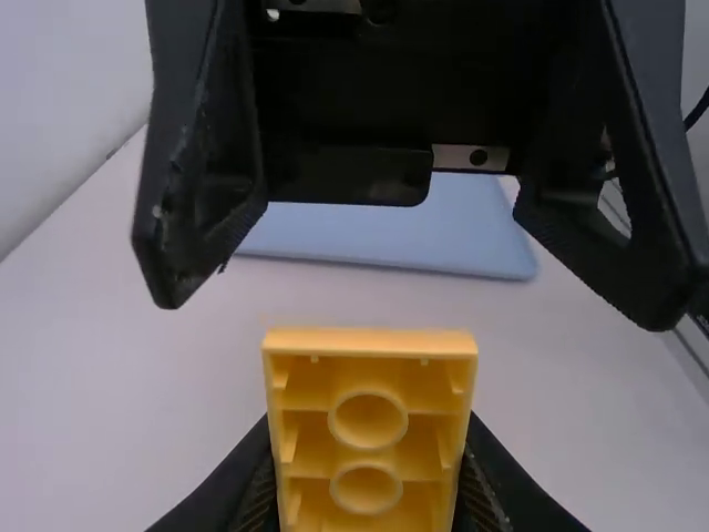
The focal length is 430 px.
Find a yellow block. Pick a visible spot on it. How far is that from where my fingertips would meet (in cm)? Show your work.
Where the fingertips would meet: pixel (366, 427), depth ≈ 9.5 cm
Yellow block: pixel (370, 403), depth ≈ 7.6 cm
Forward = object depth − fingertip depth = 7.6 − 9.5 = -1.9 cm
Right of the fingertips ≈ 0.1 cm
Down from the fingertips ≈ -1.1 cm
Distance = √(forward² + right² + down²) = √((-1.9)² + 0.1² + (-1.1)²) = 2.2 cm
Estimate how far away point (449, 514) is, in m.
0.079
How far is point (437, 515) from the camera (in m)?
0.080
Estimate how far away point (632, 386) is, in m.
0.393
